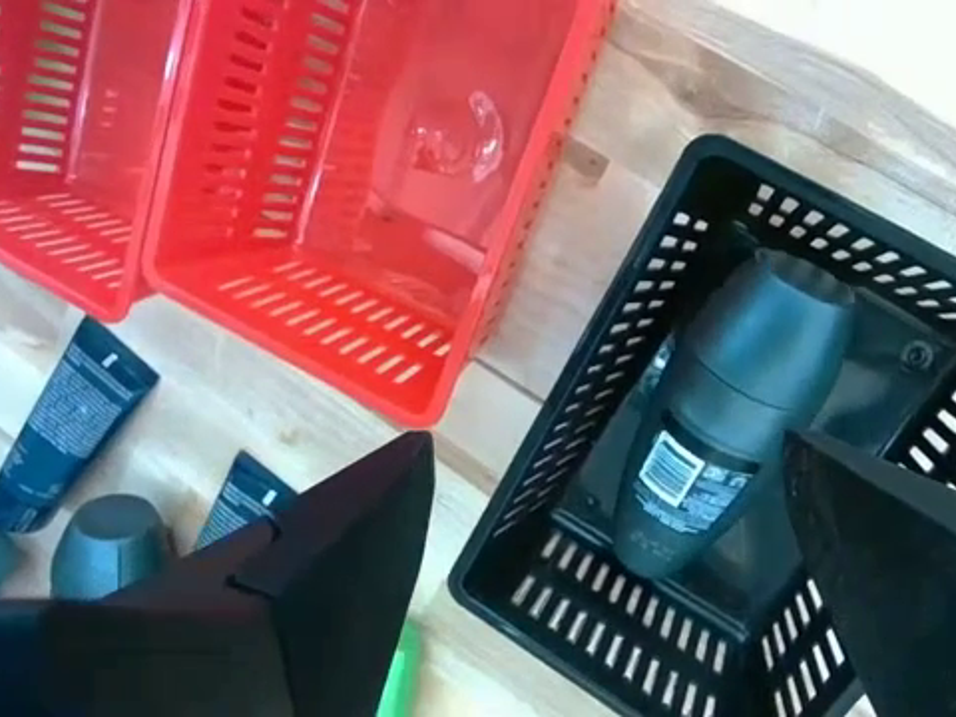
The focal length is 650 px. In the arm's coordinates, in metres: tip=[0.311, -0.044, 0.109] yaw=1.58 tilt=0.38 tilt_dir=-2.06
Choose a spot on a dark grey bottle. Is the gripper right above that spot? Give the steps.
Dark grey bottle: at (755, 359)
Going straight down, the gripper lands at: (689, 375)
Offset right in the picture ≈ 0.018 m
Offset up in the picture ≈ 0.006 m
Picture right, in the arm's axes = (cos(yaw), sin(yaw)) = (cos(1.58), sin(1.58)) = (-0.009, 1.000)
Picture up, in the arm's axes = (-sin(yaw), cos(yaw)) = (-1.000, -0.009)
Move = offset right × picture right + offset up × picture up = 0.018 × (-0.009, 1.000) + 0.006 × (-1.000, -0.009) = (-0.006, 0.018) m
New position = tip + move = (0.311, -0.044) + (-0.006, 0.018) = (0.305, -0.026) m
Length of the move = √((-0.006)² + 0.018²) = 0.019 m
Lined up (within 0.02 m)? 0.019 < 0.02, so yes
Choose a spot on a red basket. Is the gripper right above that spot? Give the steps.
Red basket: at (371, 120)
Going straight down, the gripper lands at: (689, 375)
Offset right in the picture ≈ -0.121 m
Offset up in the picture ≈ 0.079 m
Picture right, in the arm's axes = (cos(yaw), sin(yaw)) = (cos(1.58), sin(1.58)) = (-0.009, 1.000)
Picture up, in the arm's axes = (-sin(yaw), cos(yaw)) = (-1.000, -0.009)
Move = offset right × picture right + offset up × picture up = -0.121 × (-0.009, 1.000) + 0.079 × (-1.000, -0.009) = (-0.078, -0.122) m
New position = tip + move = (0.311, -0.044) + (-0.078, -0.122) = (0.233, -0.166) m
Length of the move = √((-0.078)² + (-0.122)²) = 0.145 m
Lined up (within 0.02 m)? 0.145 ≥ 0.02, so no
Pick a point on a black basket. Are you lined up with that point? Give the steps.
Black basket: at (672, 654)
Going straight down, the gripper lands at: (689, 375)
Offset right in the picture ≈ -0.004 m
Offset up in the picture ≈ -0.098 m
Picture right, in the arm's axes = (cos(yaw), sin(yaw)) = (cos(1.58), sin(1.58)) = (-0.009, 1.000)
Picture up, in the arm's axes = (-sin(yaw), cos(yaw)) = (-1.000, -0.009)
Move = offset right × picture right + offset up × picture up = -0.004 × (-0.009, 1.000) + (-0.098) × (-1.000, -0.009) = (0.098, -0.003) m
New position = tip + move = (0.311, -0.044) + (0.098, -0.003) = (0.409, -0.047) m
Length of the move = √(0.098² + (-0.003)²) = 0.098 m
Lined up (within 0.02 m)? 0.098 ≥ 0.02, so no
